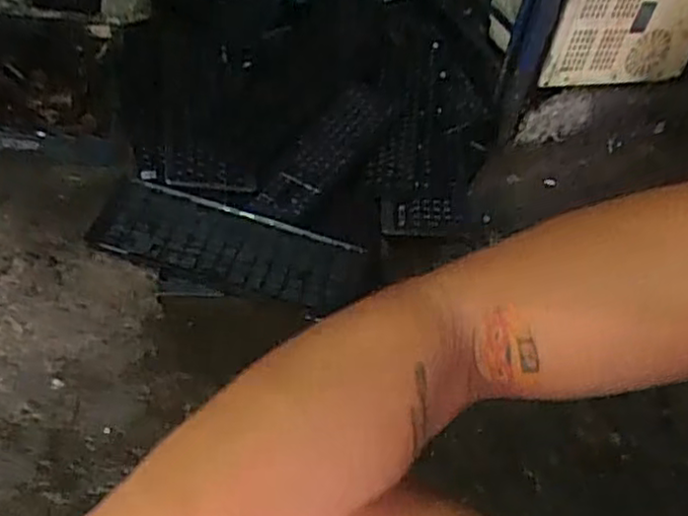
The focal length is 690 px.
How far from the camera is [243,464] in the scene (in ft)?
0.862

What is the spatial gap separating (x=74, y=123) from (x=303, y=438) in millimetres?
1204

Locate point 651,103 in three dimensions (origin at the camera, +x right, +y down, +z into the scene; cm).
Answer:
(64.6, -31.8, 151.6)

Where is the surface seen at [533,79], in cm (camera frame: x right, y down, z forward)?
(37.2, -34.5, 142.4)

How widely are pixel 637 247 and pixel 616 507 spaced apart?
71.5cm

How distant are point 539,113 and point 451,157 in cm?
24.5

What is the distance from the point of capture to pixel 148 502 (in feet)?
0.816

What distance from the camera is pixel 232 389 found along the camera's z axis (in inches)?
11.85

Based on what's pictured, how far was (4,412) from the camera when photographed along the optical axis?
880 millimetres

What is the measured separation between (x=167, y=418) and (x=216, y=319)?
0.682 ft

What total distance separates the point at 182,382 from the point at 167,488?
71.8 centimetres

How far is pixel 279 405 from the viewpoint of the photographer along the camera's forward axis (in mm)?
284

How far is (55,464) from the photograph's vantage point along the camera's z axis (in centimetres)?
82.8

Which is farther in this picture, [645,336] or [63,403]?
[63,403]

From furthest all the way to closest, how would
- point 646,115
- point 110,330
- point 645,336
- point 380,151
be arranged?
1. point 646,115
2. point 380,151
3. point 110,330
4. point 645,336

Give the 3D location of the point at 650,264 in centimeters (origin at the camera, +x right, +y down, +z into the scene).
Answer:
(12.0, 0.4, 27.4)

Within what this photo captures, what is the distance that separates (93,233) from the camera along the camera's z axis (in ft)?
3.729

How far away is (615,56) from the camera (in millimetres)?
1444

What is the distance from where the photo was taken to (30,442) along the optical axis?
85.0 cm

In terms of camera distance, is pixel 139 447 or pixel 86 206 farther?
pixel 86 206

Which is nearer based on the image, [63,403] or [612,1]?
[63,403]

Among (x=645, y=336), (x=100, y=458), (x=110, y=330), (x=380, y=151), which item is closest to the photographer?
(x=645, y=336)

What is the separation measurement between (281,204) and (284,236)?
80 millimetres
